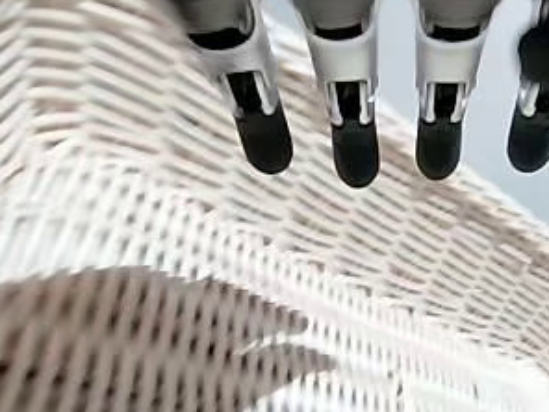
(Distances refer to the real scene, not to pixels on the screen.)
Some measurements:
I'd like to know the distance between point (238,186) and point (486,270).
approx. 122 millimetres
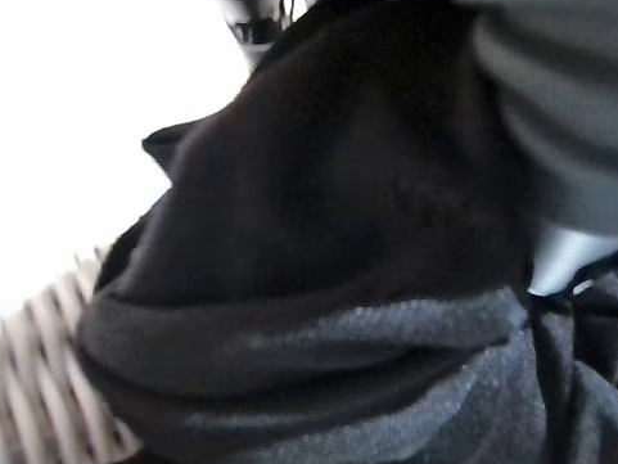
I'd like to know the distance between point (52,310) and point (546,198).
approx. 113 millimetres
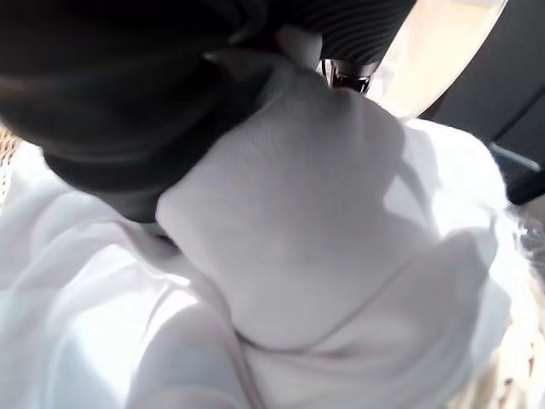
I'd like to know the distance between point (418,360) and point (134,41).
approx. 103 millimetres
